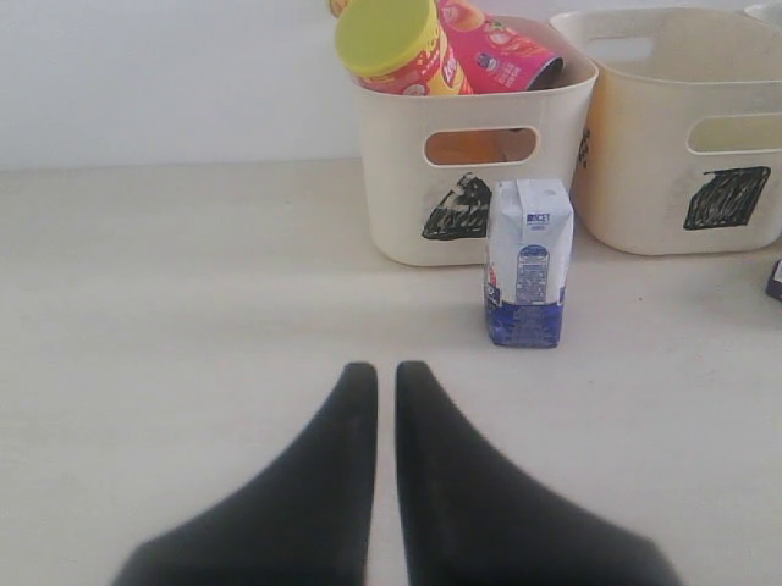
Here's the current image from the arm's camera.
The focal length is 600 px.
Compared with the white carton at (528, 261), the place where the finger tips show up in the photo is lower.
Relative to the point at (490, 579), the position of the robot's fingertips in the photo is higher.
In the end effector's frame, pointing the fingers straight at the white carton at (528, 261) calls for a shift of 8.2 cm right and 5.2 cm down.
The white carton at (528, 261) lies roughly 25.6 cm from the fingertips.
